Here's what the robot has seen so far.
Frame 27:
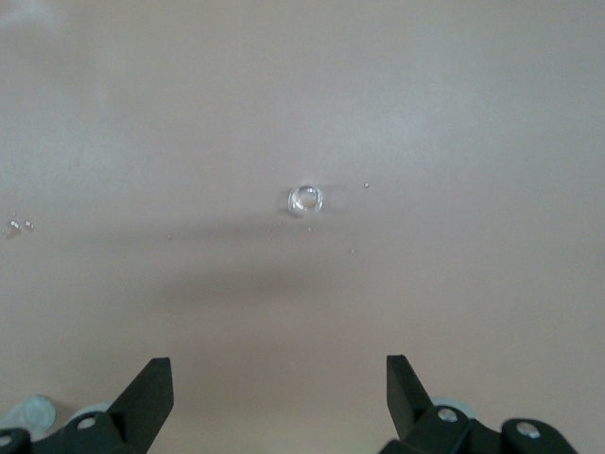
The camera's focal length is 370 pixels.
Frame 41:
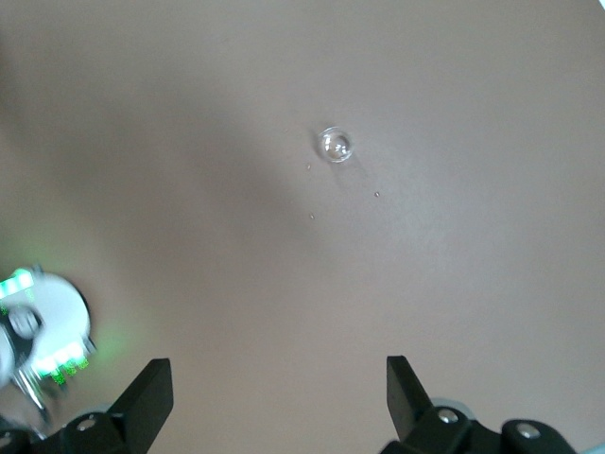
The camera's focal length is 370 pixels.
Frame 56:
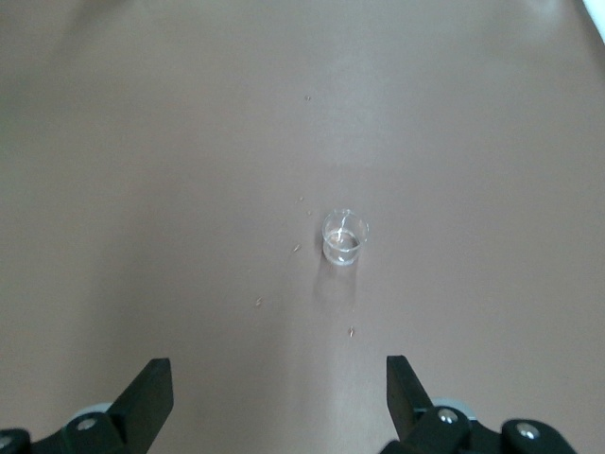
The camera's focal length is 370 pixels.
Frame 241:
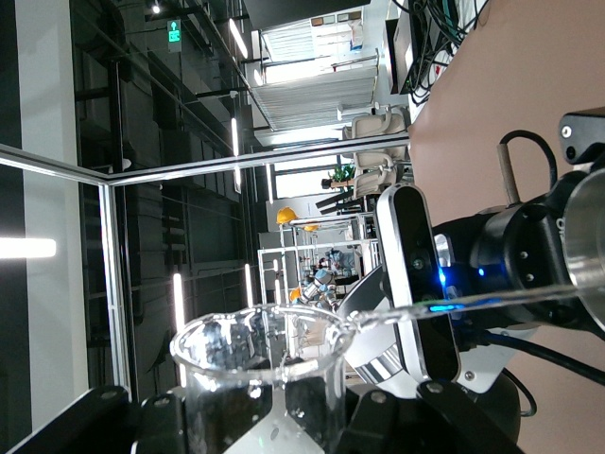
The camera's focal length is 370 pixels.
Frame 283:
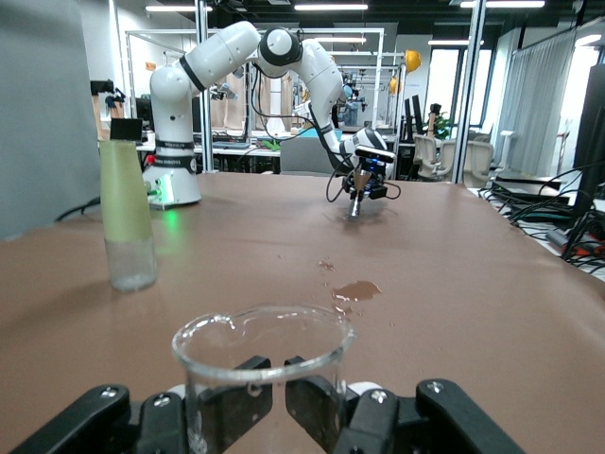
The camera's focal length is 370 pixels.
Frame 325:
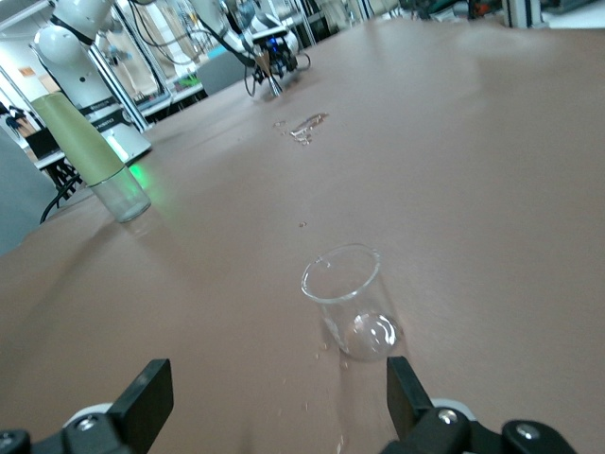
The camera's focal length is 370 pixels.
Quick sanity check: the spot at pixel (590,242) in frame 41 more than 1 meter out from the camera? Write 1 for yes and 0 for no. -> 0
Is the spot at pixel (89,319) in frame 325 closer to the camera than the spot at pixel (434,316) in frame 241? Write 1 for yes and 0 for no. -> 0
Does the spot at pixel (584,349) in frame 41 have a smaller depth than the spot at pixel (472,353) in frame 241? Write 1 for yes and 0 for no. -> 0
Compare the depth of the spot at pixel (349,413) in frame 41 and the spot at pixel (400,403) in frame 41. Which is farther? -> spot at pixel (349,413) in frame 41
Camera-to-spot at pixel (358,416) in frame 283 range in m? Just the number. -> 0.105
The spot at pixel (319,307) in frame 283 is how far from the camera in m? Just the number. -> 0.561
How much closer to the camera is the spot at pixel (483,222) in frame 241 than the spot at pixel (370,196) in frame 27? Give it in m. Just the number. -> 0.407
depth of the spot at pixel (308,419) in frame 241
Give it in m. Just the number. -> 0.094
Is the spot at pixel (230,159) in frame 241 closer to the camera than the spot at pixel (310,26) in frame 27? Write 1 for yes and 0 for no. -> 0
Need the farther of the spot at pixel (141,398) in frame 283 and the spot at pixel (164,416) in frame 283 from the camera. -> spot at pixel (141,398) in frame 283
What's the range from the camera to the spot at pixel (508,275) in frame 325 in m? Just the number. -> 0.241
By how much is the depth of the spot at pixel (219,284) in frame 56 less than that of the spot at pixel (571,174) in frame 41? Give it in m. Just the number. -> 0.119
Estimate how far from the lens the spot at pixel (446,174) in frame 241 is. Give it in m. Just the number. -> 0.912
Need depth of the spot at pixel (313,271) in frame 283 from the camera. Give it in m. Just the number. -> 0.685
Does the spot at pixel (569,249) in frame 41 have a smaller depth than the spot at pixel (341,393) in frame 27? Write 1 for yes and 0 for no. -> 1
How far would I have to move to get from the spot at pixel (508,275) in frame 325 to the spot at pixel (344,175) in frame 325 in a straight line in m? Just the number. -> 0.257
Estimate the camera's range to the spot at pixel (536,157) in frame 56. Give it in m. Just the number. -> 0.504
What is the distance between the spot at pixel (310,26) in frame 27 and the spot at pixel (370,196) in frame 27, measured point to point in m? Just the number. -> 0.283
